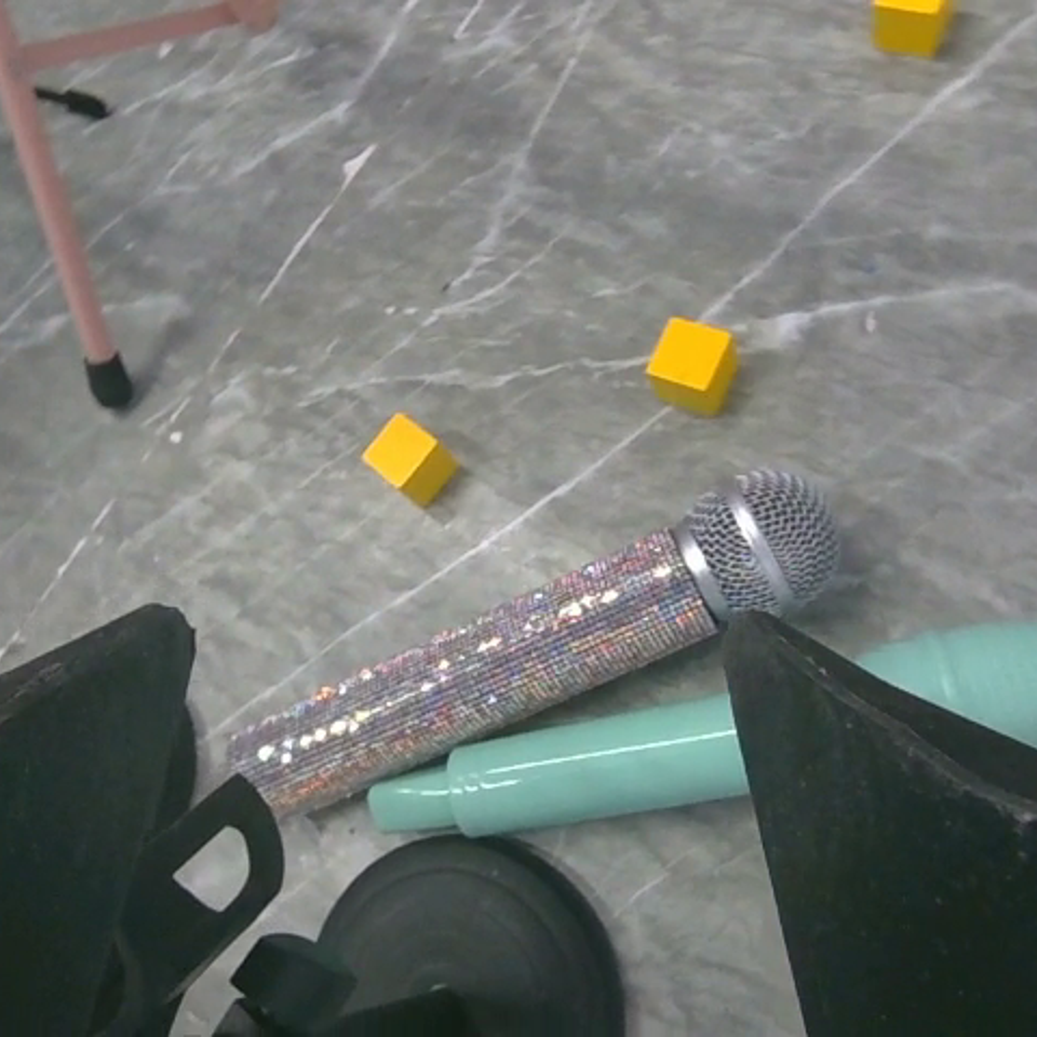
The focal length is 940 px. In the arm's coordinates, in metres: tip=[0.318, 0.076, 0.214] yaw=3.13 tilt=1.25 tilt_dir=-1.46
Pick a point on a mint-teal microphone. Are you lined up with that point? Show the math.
Mint-teal microphone: pixel (638, 761)
Spot straight below the gripper: (648, 749)
Offset right in the picture ≈ -0.004 m
Offset up in the picture ≈ -0.003 m
Picture right, in the arm's axes = (cos(yaw), sin(yaw)) = (cos(3.13), sin(3.13)) = (-1.000, 0.012)
Picture up, in the arm's axes = (-sin(yaw), cos(yaw)) = (-0.012, -1.000)
Move = offset right * picture right + offset up * picture up = -0.004 * (-1.000, 0.012) + (-0.003) * (-0.012, -1.000) = (0.004, 0.003) m
New position = tip + move = (0.318, 0.076) + (0.004, 0.003) = (0.322, 0.079) m
Length of the move = sqrt(0.004^2 + 0.003^2) = 0.005 m
Lined up (within 0.02 m)? 0.005 < 0.02, so yes
